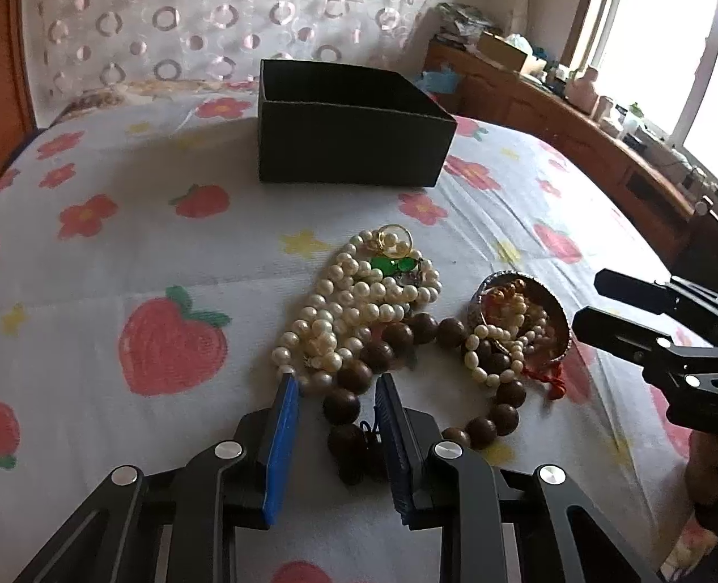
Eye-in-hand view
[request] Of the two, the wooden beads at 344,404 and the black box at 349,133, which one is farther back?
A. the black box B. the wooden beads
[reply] A
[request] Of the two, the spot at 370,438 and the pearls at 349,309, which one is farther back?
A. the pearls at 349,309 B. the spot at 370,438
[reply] A
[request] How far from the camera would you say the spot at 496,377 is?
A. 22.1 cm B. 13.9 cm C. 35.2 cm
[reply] B
